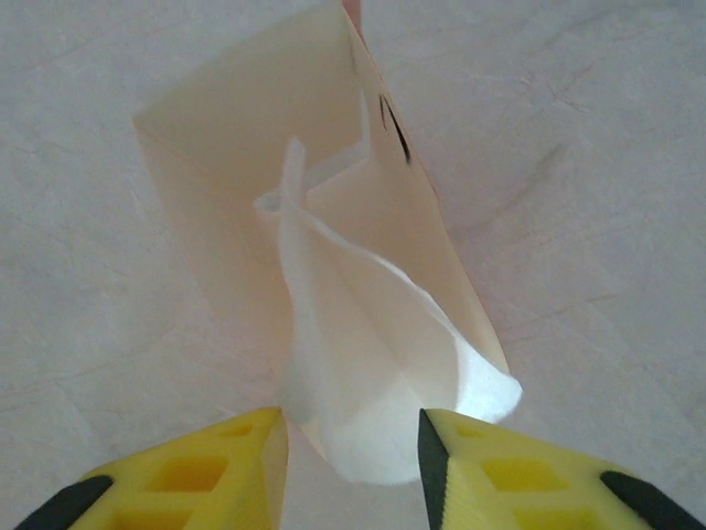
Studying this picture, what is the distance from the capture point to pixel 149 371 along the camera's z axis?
0.193 metres

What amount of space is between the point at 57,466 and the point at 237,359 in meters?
0.094

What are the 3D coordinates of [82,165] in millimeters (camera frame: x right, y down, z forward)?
(-123, -47, 199)

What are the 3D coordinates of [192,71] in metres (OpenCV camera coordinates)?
(-0.072, -0.091, 0.200)

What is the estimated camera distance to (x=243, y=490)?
6.0 cm

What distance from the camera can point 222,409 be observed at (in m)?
0.191

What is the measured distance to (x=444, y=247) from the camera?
191mm

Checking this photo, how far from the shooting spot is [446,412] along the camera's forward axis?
87 millimetres

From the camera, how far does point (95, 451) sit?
0.630 ft

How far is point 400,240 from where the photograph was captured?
0.626ft

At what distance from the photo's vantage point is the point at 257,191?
0.639 feet

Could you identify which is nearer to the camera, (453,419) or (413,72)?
(453,419)

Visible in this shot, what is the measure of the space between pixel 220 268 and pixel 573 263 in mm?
157

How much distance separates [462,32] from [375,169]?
0.251 feet

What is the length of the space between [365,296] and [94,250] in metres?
0.126

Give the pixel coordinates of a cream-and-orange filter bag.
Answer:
[221,144]
